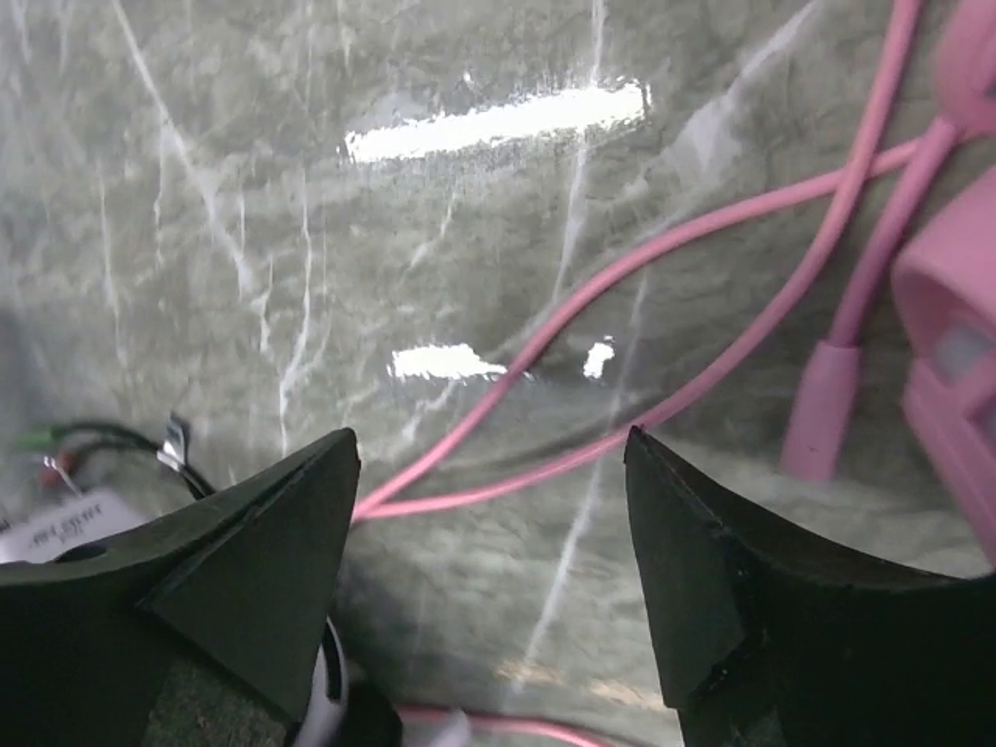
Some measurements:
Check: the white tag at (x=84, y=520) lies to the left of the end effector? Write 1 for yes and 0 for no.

1

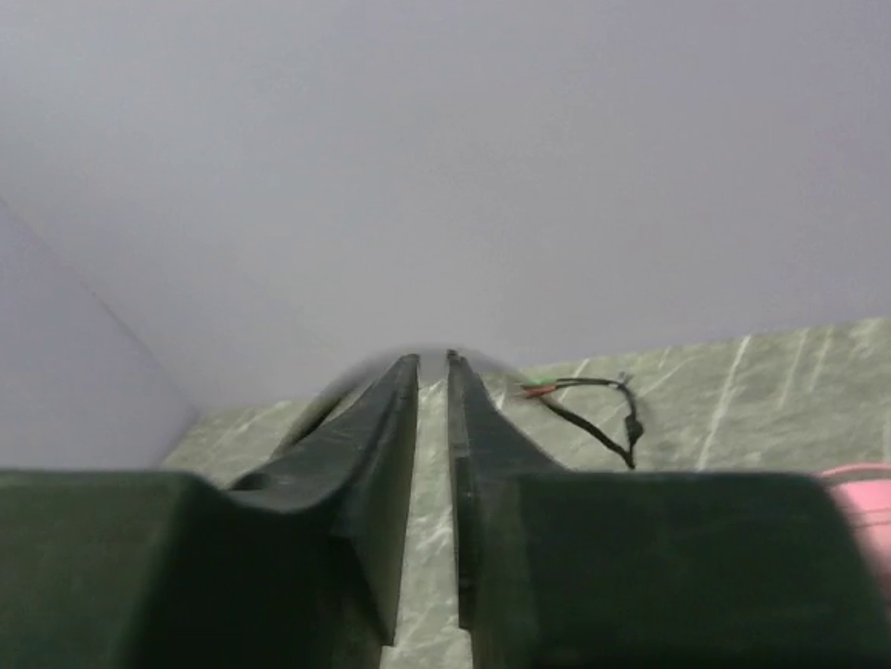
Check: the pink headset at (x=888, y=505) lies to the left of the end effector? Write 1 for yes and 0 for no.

0

